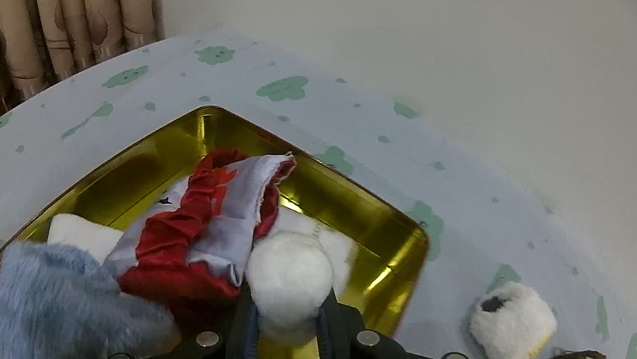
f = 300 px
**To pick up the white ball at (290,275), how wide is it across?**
Approx. 3 cm.

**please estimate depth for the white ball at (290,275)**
Approx. 10 cm.

